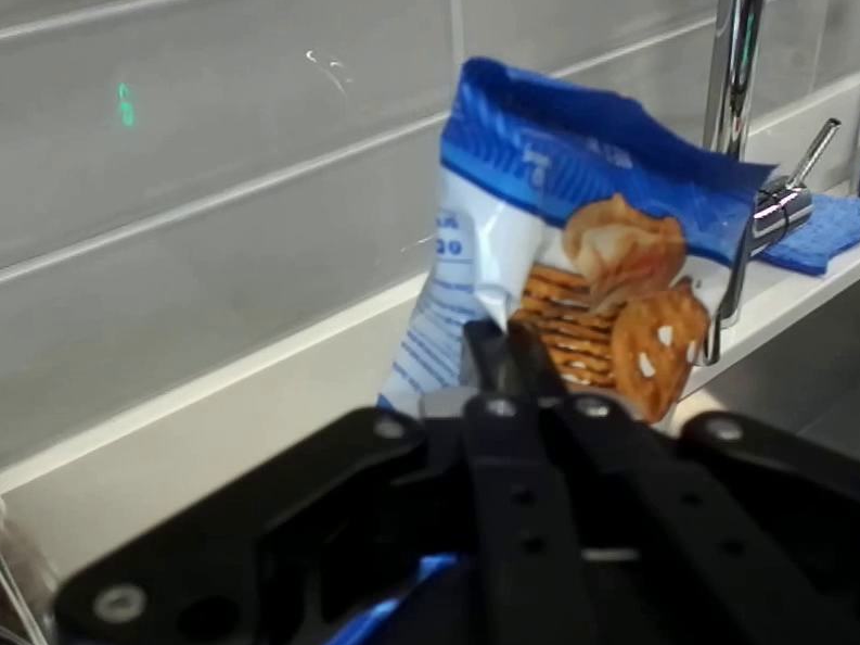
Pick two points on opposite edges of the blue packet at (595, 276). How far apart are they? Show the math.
True span ≈ 6.6 cm
Edge pixels: (437, 233), (716, 310)
Span in the image = √((716 − 437)² + (310 − 233)²) = 289 px
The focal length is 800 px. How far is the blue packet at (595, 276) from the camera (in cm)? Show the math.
Distance = focal length × true span ÷ span in the image = 800 × 6.6 ÷ 289 = 18.3 cm
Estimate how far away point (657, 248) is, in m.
0.172
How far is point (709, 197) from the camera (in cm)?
17.5
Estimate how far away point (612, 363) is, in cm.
17.2
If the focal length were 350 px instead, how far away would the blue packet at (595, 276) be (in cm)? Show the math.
Distance = focal length × true span ÷ span in the image = 350 × 6.6 ÷ 289 = 8.0 cm
